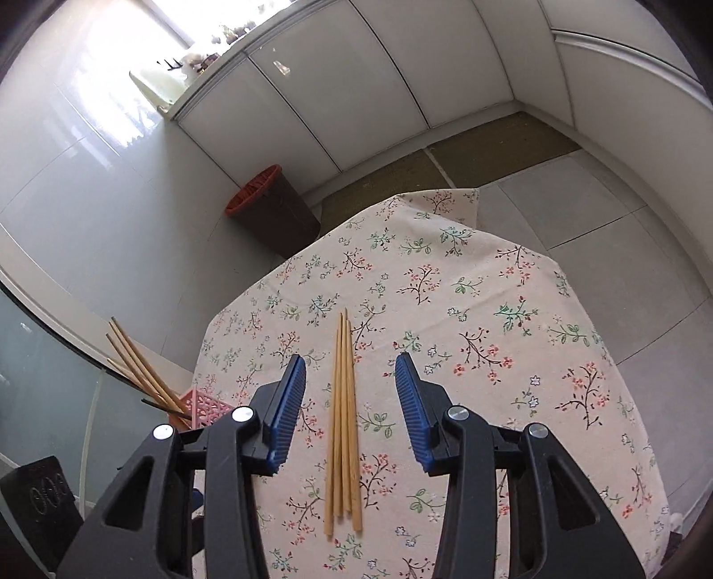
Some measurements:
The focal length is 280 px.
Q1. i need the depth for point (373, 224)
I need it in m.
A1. It's roughly 0.402 meters from the lens.

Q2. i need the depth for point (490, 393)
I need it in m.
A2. It's roughly 0.203 meters from the lens.

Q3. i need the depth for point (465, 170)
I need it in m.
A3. It's roughly 0.783 meters from the lens.

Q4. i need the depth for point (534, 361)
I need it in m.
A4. It's roughly 0.193 meters from the lens.

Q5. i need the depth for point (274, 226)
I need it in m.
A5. It's roughly 0.914 meters from the lens.

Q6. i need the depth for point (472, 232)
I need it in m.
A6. It's roughly 0.304 meters from the lens.

